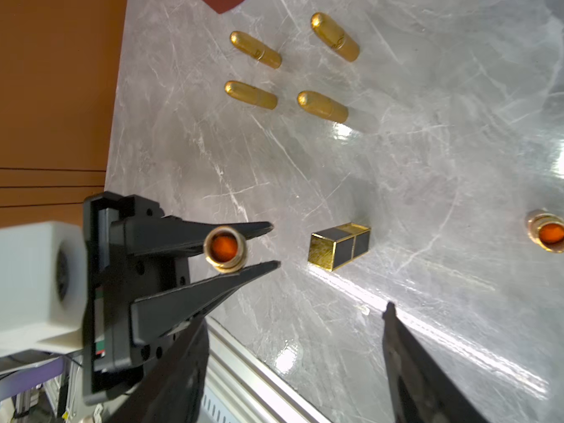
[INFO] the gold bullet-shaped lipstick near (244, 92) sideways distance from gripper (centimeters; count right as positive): -6
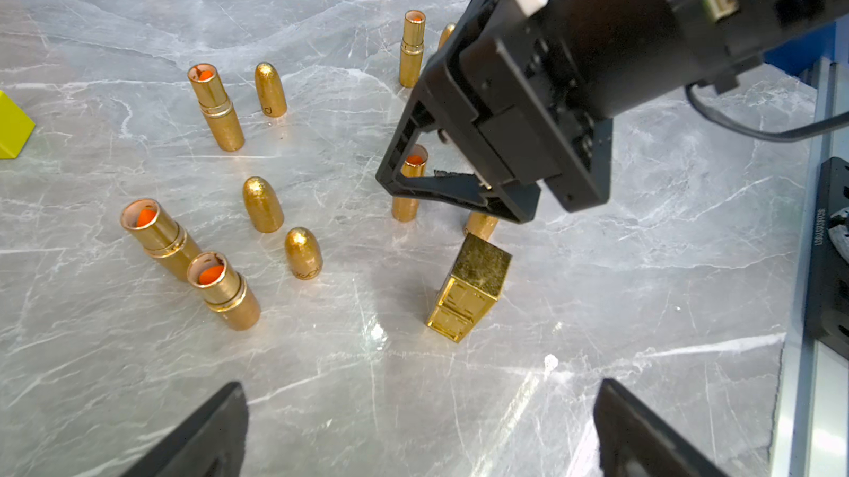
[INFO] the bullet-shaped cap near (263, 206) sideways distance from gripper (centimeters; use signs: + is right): -10
